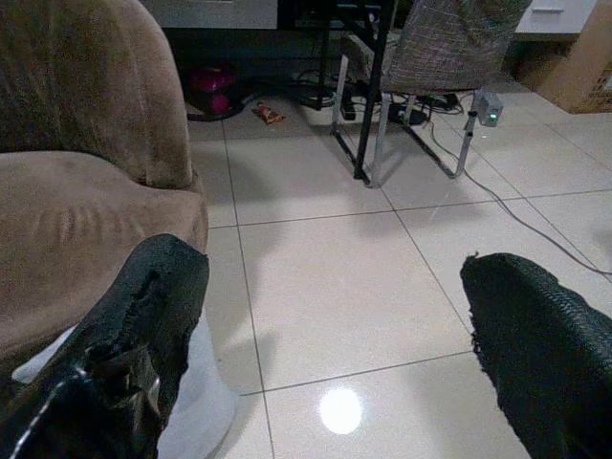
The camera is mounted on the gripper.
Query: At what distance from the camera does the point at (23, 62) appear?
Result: Its depth is about 29.0 inches.
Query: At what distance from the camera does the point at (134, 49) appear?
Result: Its depth is about 26.4 inches.
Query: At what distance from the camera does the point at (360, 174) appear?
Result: Its depth is about 55.3 inches.
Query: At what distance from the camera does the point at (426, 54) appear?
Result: Its depth is about 41.5 inches.
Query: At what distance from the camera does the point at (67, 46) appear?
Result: Its depth is about 28.2 inches.
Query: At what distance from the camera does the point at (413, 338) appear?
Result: Its depth is about 37.1 inches.
